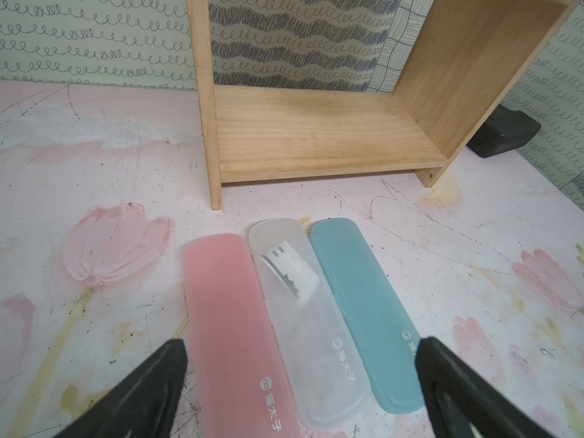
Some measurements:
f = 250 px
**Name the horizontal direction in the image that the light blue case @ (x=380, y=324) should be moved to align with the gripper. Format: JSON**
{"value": "left"}

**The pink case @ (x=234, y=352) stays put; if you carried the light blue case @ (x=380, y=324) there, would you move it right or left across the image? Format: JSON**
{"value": "left"}

